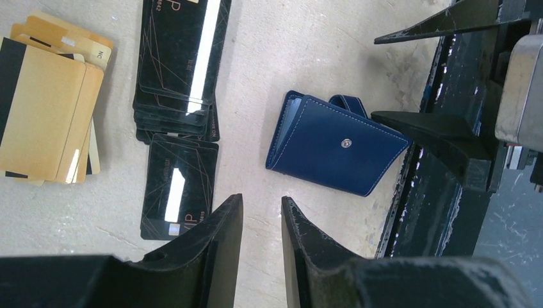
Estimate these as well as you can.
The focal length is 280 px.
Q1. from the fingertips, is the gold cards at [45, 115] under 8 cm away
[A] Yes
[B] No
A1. [B]

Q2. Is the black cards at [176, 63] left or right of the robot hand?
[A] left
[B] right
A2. [A]

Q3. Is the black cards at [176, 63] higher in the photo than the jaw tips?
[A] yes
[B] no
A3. [A]

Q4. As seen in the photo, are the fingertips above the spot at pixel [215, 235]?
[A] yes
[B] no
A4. [A]

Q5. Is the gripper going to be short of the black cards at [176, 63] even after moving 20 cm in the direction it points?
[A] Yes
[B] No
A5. [B]

